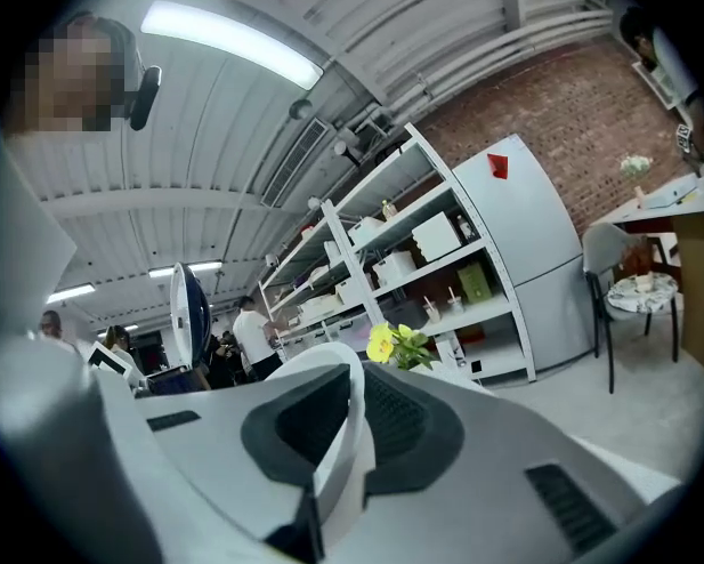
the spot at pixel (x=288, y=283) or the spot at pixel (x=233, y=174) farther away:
the spot at pixel (x=288, y=283)
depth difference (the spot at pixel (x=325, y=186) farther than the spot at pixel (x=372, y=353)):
1.79 m
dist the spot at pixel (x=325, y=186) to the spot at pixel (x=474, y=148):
1.74 m
